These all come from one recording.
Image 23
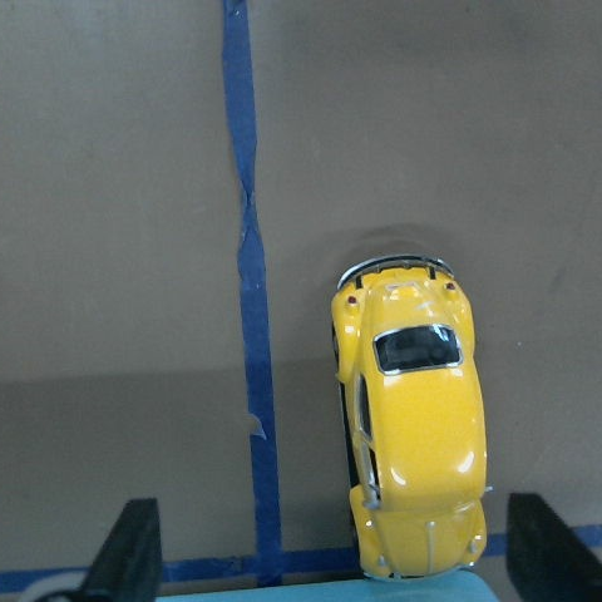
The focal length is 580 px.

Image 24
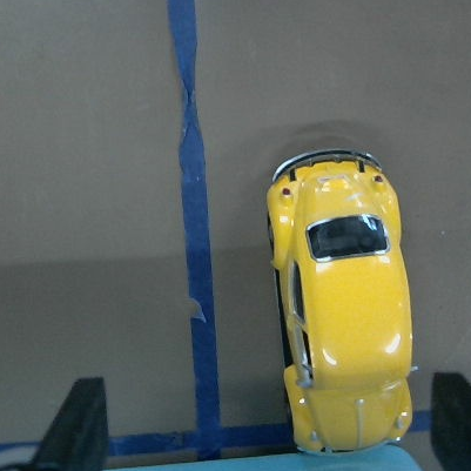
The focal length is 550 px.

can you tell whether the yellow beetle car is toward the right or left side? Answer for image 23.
Right
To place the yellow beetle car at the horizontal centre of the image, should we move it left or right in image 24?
Left
